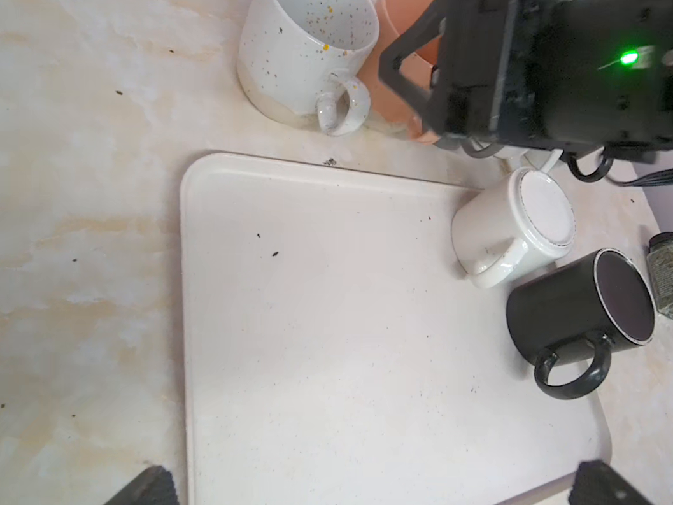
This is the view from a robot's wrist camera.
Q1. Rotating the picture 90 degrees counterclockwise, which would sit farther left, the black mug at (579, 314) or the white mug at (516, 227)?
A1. The white mug.

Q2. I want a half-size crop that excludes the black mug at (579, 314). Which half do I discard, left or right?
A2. Right.

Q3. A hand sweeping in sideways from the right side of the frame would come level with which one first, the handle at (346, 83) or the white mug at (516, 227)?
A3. The white mug.

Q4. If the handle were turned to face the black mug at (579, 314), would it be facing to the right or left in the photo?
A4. Right.

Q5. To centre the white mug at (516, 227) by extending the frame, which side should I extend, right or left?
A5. Right.

